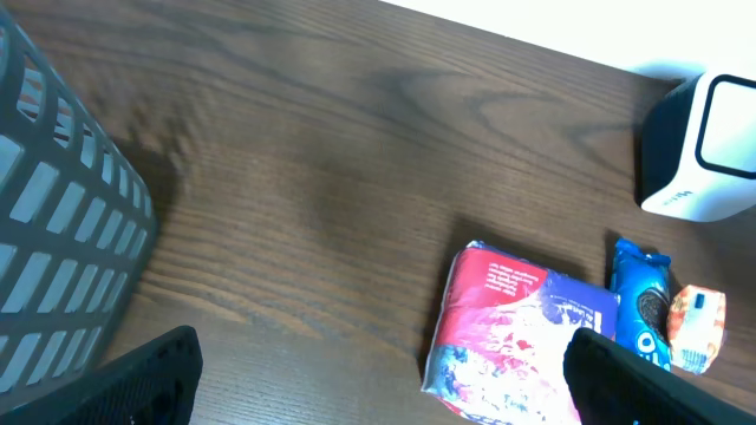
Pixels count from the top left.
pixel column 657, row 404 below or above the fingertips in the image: below
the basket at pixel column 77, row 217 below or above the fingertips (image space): above
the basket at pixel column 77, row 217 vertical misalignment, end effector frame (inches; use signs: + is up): -1.1
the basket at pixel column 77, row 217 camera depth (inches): 8.8
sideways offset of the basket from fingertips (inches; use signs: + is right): -7.0
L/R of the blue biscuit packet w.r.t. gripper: right
